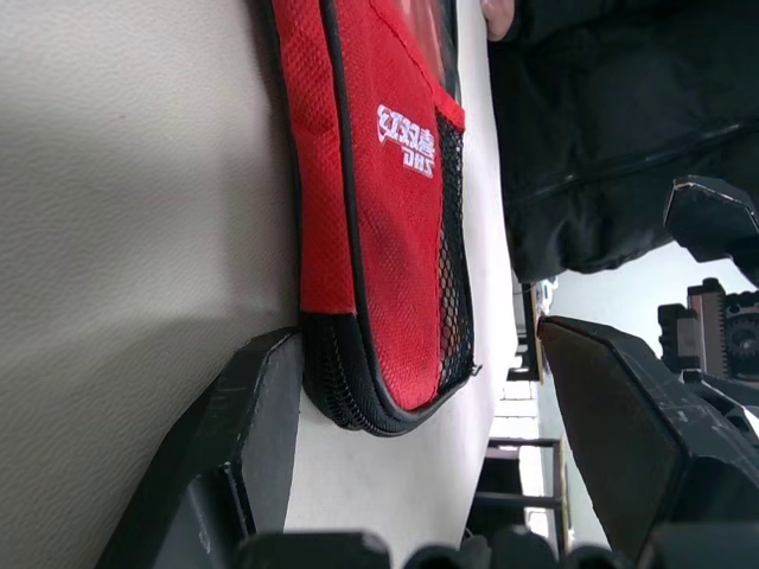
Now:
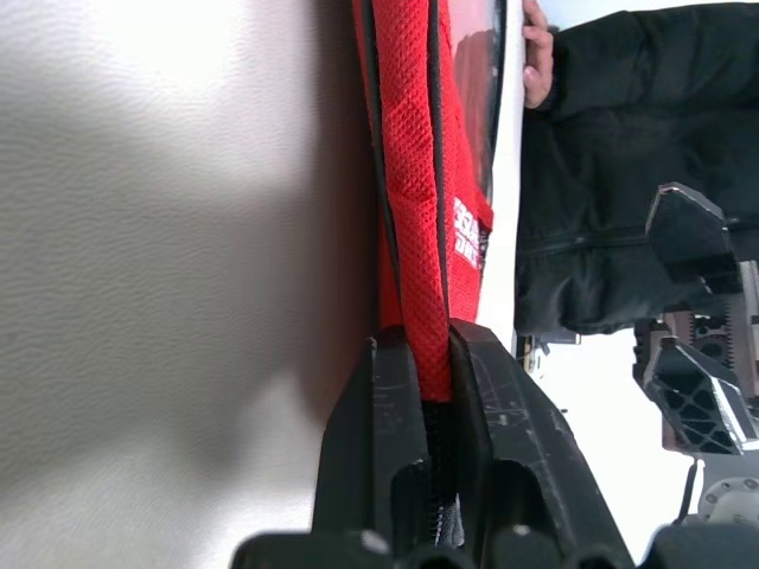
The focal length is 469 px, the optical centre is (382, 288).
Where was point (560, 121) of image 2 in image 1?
[531, 50]
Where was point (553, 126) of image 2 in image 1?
[523, 57]
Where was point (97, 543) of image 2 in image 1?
out of view
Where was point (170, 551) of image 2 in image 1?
out of view
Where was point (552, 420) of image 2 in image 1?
on the gripper
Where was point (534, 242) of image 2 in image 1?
[522, 188]
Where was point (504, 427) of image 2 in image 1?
on the gripper
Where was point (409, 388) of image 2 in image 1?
on the gripper
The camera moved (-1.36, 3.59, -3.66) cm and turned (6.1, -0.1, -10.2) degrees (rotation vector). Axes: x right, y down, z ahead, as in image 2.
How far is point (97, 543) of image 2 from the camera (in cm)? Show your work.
Match in image 1: out of view, so can't triangulate
Estimated depth ≈ 6.8 cm
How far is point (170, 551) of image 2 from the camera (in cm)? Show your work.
Match in image 1: out of view, so can't triangulate
Estimated depth ≈ 8.0 cm
